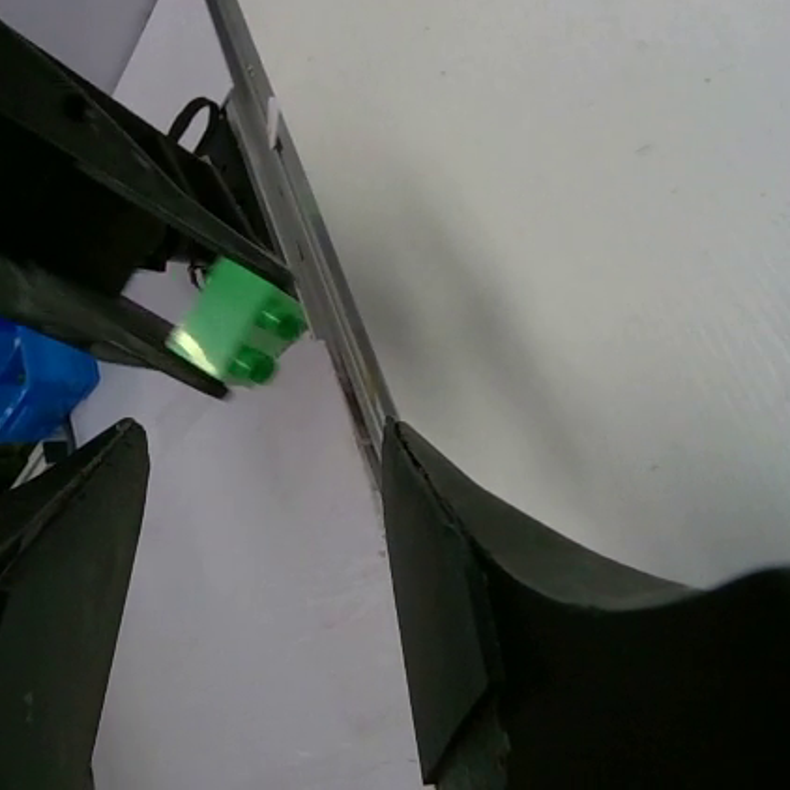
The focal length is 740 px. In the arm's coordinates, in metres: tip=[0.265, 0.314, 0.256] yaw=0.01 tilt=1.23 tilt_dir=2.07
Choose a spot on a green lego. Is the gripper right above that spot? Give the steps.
Green lego: pixel (244, 321)
Spot straight below the gripper: (755, 430)
Gap right in the picture ~ -0.052 m
Gap up in the picture ~ 0.031 m
Picture right, in the arm's axes = (cos(yaw), sin(yaw)) = (cos(0.01), sin(0.01)) = (1.000, 0.010)
Picture up, in the arm's axes = (-sin(yaw), cos(yaw)) = (-0.010, 1.000)
Move = gap right * picture right + gap up * picture up = -0.052 * (1.000, 0.010) + 0.031 * (-0.010, 1.000) = (-0.052, 0.030) m
Goal = tip + move = (0.265, 0.314) + (-0.052, 0.030) = (0.213, 0.344) m
Distance to move = sqrt((-0.052)**2 + 0.030**2) = 0.060 m
Lined up (within 0.02 m)? 0.060 >= 0.02, so no
